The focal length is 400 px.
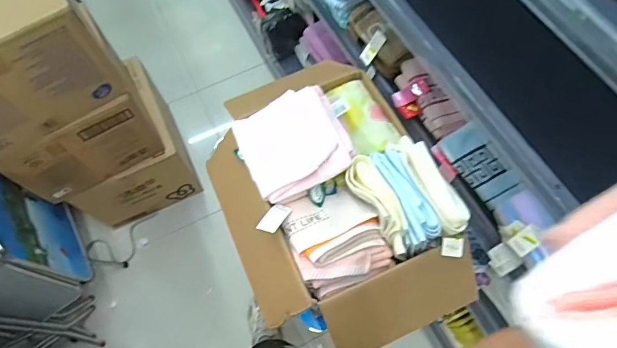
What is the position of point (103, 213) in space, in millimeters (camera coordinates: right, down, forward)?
(-755, 144, 1441)

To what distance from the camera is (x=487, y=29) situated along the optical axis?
0.648 meters

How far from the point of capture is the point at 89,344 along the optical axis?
1.392 metres

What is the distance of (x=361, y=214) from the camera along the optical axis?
2.395ft

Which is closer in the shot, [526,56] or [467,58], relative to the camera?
[526,56]

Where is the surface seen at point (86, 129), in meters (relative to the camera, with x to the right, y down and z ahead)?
(-0.614, -0.122, 1.081)

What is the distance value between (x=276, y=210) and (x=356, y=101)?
0.295 metres

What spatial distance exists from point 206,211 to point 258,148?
946 mm

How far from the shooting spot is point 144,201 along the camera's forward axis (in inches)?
58.70

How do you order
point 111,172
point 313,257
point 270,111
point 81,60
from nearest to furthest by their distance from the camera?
point 313,257 < point 270,111 < point 81,60 < point 111,172

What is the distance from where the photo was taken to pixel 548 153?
0.577 metres

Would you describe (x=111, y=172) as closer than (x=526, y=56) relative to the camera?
No

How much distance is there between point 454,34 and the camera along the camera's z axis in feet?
2.337

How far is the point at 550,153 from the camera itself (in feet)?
1.884

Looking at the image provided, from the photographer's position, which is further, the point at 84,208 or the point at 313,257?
the point at 84,208

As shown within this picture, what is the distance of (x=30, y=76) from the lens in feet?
2.837

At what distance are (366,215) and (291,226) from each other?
0.137 meters

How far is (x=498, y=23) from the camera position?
628 mm

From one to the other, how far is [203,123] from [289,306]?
1433 millimetres

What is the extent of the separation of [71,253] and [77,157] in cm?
31.2

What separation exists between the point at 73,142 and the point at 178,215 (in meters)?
0.602

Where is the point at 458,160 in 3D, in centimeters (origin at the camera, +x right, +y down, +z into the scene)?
(31.8, -2.9, 84.8)

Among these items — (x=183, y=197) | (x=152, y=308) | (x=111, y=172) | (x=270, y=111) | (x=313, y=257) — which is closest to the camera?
(x=313, y=257)
